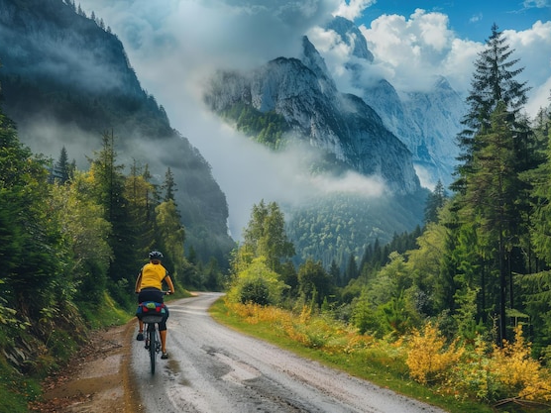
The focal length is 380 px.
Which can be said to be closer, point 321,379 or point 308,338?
point 321,379

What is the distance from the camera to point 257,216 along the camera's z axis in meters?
63.7

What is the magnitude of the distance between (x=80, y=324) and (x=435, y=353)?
13.3 meters

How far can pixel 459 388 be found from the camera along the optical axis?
339 inches

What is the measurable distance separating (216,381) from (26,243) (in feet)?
22.1

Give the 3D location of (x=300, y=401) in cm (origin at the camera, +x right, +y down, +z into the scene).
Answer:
(51, 392, 765)

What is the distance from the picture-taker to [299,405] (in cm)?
738

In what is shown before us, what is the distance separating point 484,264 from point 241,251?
36.8m

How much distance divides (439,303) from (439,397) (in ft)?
107

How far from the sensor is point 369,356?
38.3ft

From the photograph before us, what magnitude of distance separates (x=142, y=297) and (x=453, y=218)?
105 ft

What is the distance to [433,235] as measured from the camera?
51.4m

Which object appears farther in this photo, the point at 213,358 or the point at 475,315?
the point at 475,315

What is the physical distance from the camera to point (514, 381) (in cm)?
822

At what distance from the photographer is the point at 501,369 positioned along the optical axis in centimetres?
841

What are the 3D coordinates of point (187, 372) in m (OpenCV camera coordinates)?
(-2.20, 4.19, 9.65)

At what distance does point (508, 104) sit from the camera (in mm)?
30173

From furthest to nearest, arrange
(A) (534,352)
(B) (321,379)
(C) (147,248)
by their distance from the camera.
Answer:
(C) (147,248), (A) (534,352), (B) (321,379)

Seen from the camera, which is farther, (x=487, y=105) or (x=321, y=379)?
(x=487, y=105)

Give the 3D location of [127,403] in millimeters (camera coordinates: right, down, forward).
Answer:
(-2837, 3783, 7398)

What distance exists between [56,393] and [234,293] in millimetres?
22816

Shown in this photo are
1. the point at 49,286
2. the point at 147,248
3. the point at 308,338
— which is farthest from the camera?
the point at 147,248

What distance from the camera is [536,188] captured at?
2028cm
